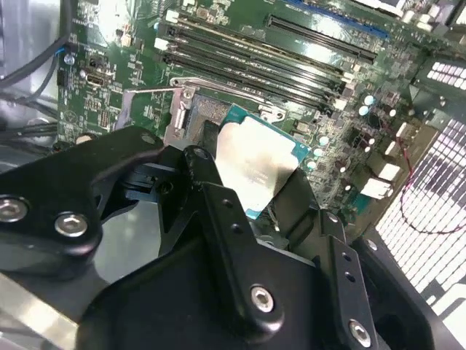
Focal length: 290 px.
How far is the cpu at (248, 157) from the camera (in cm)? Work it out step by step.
True size ≈ 4.3 cm
Edge pixels: (218, 133), (282, 185)
Size in the image = √((282 − 218)² + (185 − 133)²) = 82 px
Distance = focal length × true size / size in the image = 290 × 4.3 / 82 = 15.2 cm
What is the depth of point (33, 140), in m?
0.291
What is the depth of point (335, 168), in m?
0.284
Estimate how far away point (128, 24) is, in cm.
22.4
